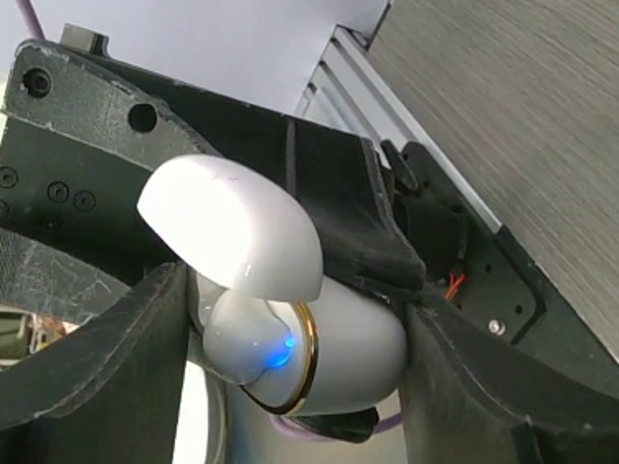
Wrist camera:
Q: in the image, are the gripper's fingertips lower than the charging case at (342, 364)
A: no
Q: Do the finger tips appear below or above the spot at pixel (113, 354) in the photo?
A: above
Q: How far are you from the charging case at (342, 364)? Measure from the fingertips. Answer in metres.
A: 0.044 m
